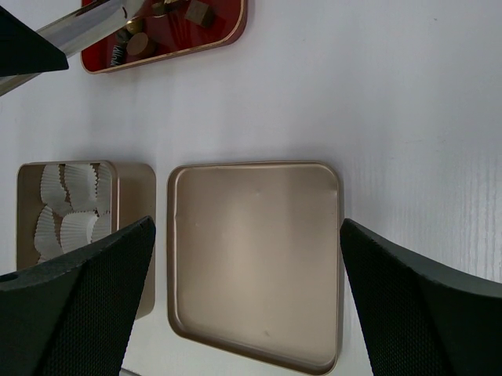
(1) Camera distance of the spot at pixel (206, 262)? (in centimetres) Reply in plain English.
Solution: The distance between the lens and the spot at pixel (206, 262) is 32.5 centimetres.
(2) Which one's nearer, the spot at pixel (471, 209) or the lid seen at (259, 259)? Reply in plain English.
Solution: Comparing how far the spot at pixel (471, 209) and the lid seen at (259, 259) are from the camera, the nearer is the spot at pixel (471, 209).
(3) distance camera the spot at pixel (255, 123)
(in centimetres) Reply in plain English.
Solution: The camera is separated from the spot at pixel (255, 123) by 29.9 centimetres.
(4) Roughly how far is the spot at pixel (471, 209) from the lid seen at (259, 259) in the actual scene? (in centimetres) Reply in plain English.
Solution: distance from the spot at pixel (471, 209) to the lid seen at (259, 259) is roughly 17.8 centimetres
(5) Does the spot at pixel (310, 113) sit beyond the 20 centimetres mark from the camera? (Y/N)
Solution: Y
